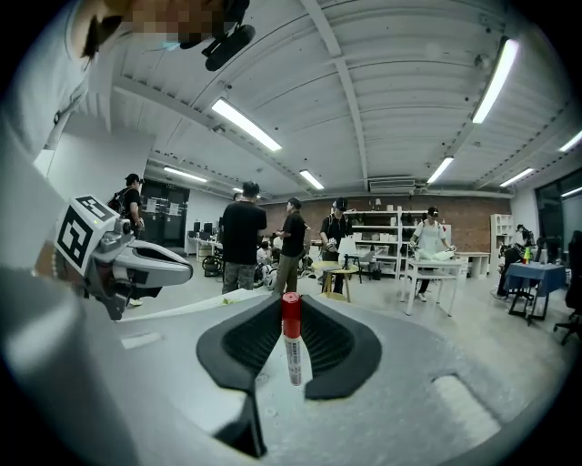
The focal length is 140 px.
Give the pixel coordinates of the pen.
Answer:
[291,340]

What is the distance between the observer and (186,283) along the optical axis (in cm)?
221.0

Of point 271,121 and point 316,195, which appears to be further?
point 316,195

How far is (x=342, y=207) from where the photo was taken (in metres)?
1.943

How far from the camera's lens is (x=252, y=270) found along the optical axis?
1433 mm

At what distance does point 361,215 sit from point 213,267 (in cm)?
396.5

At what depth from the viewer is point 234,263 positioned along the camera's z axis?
4.513ft

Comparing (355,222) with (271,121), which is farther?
(355,222)

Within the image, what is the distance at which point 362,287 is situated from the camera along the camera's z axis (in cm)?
257.8

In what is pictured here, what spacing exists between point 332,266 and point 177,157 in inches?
164.34

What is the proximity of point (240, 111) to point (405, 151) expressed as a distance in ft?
9.553

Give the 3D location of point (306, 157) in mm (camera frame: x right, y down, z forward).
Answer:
(346, -1536, 2772)

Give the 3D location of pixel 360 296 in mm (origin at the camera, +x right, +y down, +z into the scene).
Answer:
(1258, 1232, 2184)

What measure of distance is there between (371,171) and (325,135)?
5.689 feet

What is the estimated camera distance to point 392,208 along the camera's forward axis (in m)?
3.105

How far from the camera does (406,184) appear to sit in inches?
109.00

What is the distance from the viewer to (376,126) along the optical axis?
164.6cm

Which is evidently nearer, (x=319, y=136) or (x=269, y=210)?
(x=319, y=136)
